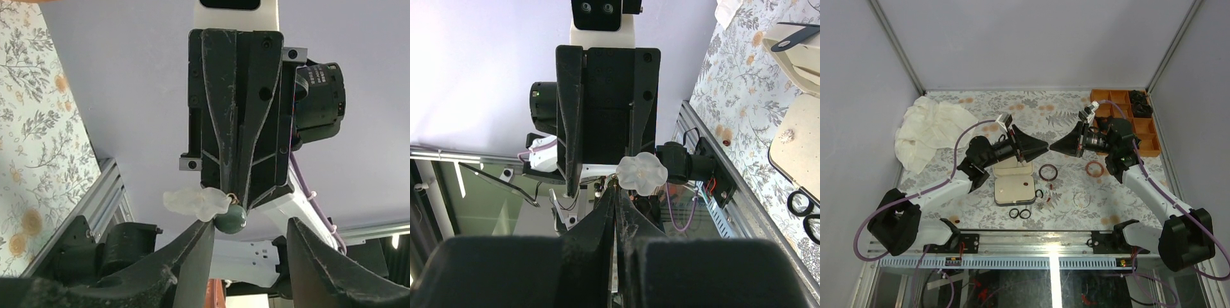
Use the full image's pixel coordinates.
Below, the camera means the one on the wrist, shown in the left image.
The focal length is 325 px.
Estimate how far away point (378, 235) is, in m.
0.890
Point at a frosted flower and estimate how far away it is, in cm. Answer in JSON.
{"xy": [194, 201], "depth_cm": 13.9}
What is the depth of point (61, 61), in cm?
58.9
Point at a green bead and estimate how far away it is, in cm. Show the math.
Pixel: (232, 219)
Opposite edges: (219, 230), (244, 210)
Size in pixels = √((244 − 219)² + (230 − 210)²) = 32 px
Actual size ≈ 1.4 cm
Distance from the camera = focal length × actual size / size in pixels = 325 × 1.4 / 32 = 14.2 cm
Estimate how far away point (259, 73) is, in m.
0.194
